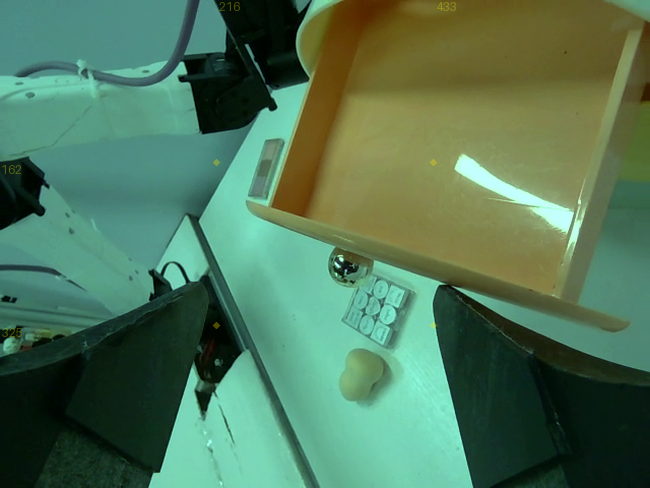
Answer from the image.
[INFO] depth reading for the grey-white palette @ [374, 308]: 42.4 centimeters
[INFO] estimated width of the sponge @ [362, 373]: 3.4 centimeters
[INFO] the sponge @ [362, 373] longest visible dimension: 5.2 centimeters
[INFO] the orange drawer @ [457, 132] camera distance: 20.6 centimeters
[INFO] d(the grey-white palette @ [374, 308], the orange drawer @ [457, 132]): 25.4 centimeters
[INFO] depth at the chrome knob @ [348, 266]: 19.6 centimeters
